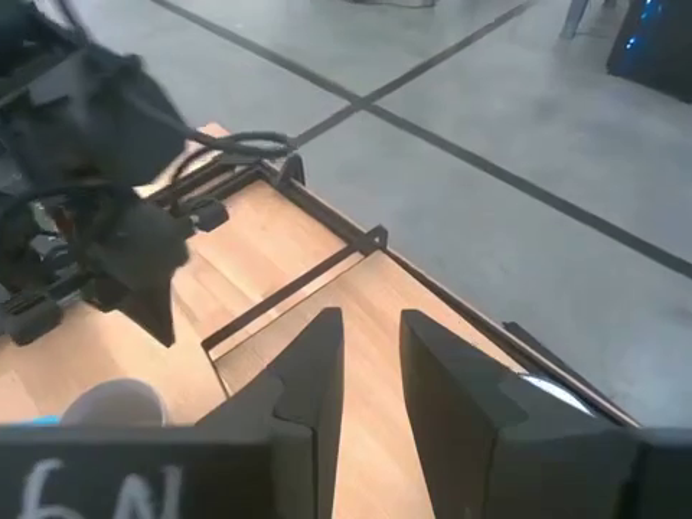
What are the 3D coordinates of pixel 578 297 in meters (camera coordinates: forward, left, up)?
(1.615, -0.789, -0.130)

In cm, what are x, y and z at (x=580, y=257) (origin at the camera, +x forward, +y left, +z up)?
(173.7, -85.4, 0.8)

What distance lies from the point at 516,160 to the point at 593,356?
0.98m

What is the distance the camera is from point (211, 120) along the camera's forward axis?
7.951ft

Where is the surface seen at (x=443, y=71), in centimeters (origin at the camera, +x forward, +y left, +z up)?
(265.1, -54.4, 105.6)

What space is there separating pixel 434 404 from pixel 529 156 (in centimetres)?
225.5

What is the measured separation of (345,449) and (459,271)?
4.646ft

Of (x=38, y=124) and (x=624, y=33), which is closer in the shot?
(x=38, y=124)

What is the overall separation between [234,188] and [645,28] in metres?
2.56

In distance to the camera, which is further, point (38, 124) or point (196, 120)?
point (196, 120)

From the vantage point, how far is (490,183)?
79.58 inches

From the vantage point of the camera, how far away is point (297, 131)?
2.32 metres

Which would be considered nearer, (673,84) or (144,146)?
(144,146)

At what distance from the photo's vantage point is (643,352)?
4.834ft

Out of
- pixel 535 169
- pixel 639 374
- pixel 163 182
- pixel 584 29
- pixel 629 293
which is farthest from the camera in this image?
pixel 584 29

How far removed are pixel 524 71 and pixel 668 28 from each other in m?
0.66

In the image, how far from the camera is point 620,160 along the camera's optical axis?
2088mm

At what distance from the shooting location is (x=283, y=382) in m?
0.07

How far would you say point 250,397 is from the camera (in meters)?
0.07

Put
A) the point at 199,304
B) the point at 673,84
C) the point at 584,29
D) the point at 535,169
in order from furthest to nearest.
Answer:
1. the point at 584,29
2. the point at 673,84
3. the point at 535,169
4. the point at 199,304

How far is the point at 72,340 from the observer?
1.909 ft

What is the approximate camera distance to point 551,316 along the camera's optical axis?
5.145 ft

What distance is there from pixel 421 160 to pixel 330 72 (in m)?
0.94
